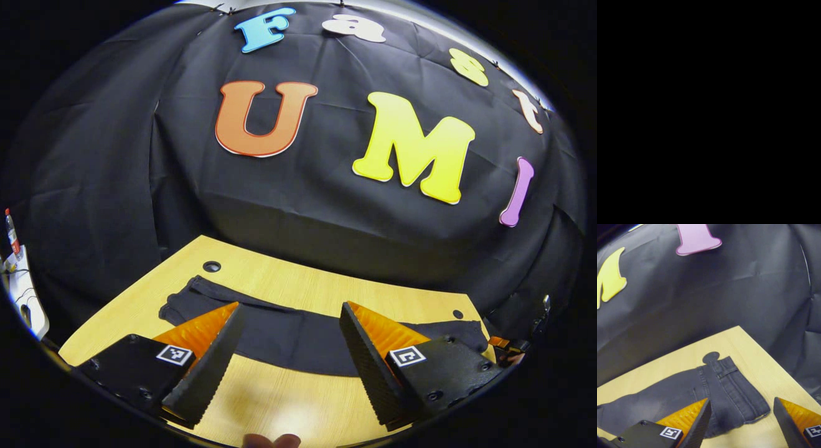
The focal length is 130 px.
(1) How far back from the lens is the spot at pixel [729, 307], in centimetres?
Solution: approximately 43.3 cm
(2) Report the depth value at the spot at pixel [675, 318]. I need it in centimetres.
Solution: approximately 42.8 cm
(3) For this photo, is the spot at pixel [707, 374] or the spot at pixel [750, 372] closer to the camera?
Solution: the spot at pixel [750, 372]
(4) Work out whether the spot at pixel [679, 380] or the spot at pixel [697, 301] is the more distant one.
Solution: the spot at pixel [697, 301]
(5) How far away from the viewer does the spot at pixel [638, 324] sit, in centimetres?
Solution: approximately 41.5 cm
